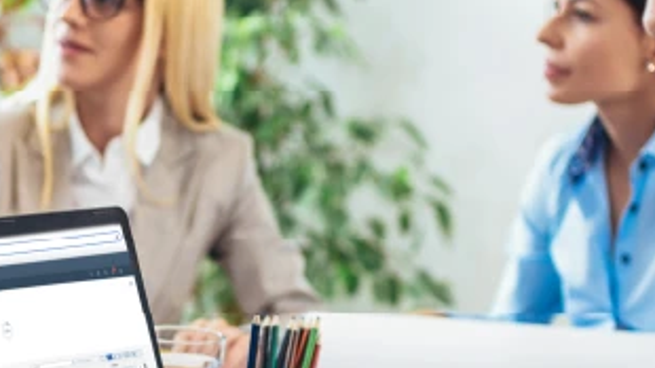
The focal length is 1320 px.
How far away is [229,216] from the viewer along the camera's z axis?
2501 millimetres

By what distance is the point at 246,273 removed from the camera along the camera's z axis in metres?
2.47

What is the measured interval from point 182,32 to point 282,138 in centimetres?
127

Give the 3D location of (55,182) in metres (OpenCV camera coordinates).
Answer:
(-0.50, 0.00, 2.42)

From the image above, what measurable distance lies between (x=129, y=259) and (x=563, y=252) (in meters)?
1.41

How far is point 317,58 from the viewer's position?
4117 mm

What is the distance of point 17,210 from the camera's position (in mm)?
2348

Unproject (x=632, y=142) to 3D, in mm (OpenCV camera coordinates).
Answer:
(545, -73, 2439)

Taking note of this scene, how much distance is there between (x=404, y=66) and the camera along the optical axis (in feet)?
13.1

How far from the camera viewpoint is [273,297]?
7.88 feet

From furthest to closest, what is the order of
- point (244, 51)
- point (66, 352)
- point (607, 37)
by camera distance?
point (244, 51)
point (607, 37)
point (66, 352)

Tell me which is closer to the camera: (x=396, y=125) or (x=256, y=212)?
(x=256, y=212)

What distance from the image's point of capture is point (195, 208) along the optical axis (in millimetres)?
2462

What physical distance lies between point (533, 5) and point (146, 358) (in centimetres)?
279

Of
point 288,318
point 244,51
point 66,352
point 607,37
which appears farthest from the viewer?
point 244,51

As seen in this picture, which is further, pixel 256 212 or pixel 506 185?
pixel 506 185

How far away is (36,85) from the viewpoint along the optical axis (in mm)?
2532

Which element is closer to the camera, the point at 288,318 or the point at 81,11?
the point at 288,318

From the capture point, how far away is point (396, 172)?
3.72 m

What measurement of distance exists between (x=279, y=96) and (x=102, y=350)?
108 inches

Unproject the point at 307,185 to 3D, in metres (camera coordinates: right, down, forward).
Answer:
(-0.06, 0.00, 3.71)

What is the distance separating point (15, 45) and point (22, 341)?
3.03m

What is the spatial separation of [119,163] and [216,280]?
129cm
